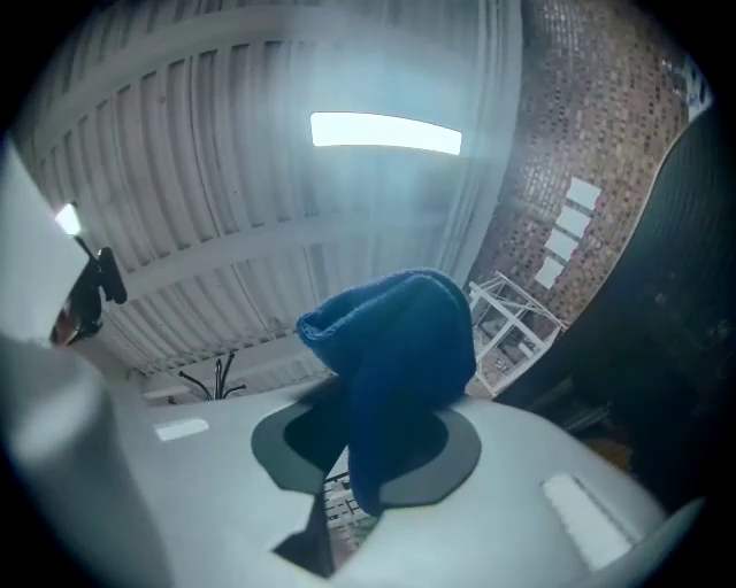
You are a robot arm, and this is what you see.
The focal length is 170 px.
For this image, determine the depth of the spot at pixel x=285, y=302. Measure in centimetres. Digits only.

203.1

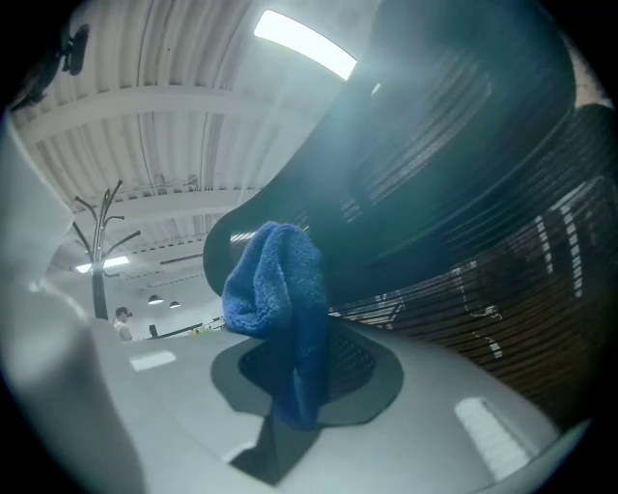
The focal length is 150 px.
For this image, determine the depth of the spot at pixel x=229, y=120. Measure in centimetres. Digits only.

122.9

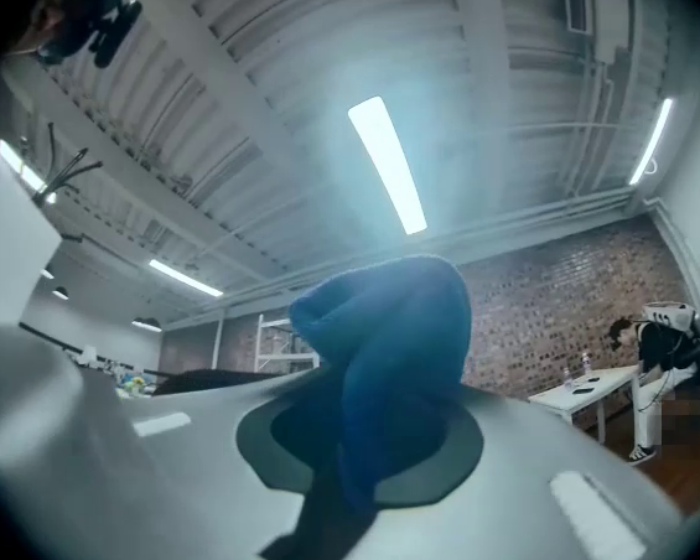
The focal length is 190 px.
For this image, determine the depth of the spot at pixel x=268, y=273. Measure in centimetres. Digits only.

296.0

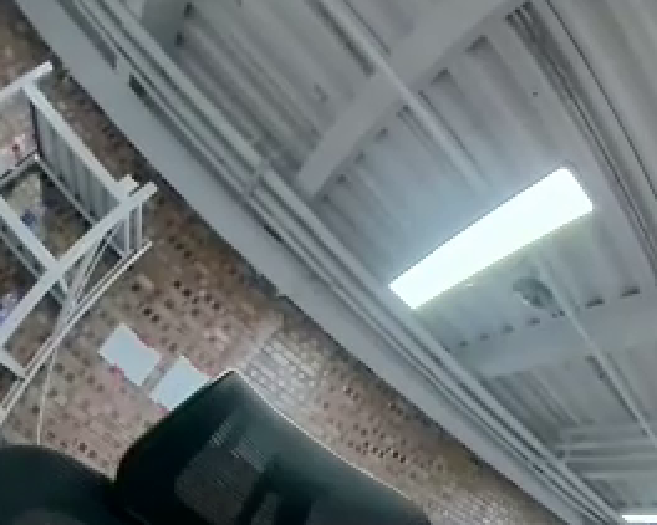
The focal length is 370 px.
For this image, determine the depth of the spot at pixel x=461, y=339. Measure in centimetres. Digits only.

281.7

